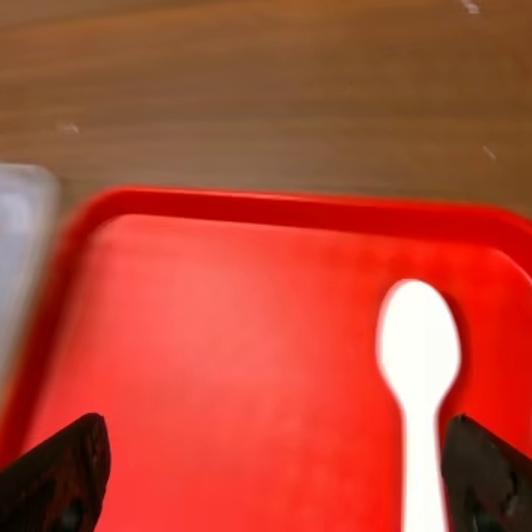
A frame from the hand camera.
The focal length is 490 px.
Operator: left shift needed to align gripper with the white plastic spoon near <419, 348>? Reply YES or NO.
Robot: NO
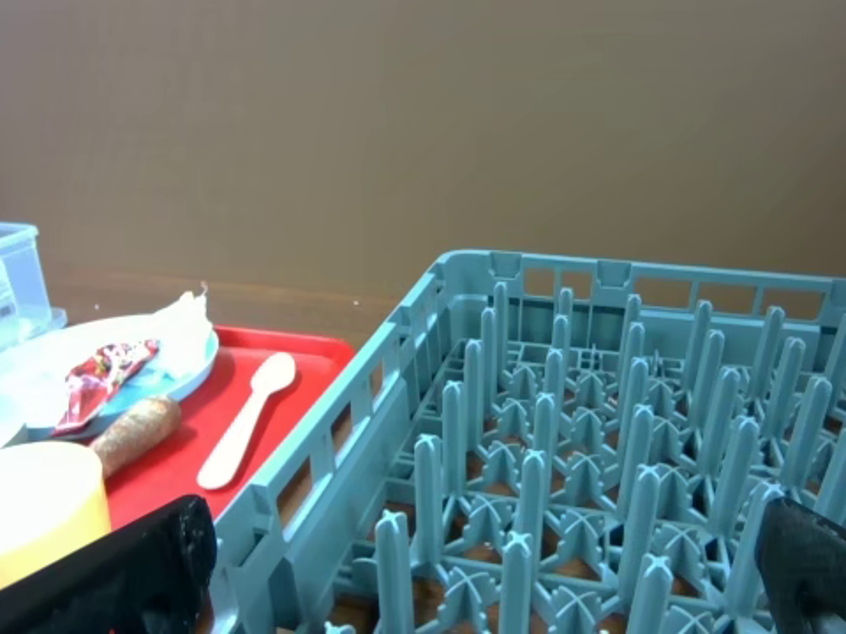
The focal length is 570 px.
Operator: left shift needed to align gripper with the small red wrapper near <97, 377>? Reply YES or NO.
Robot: YES
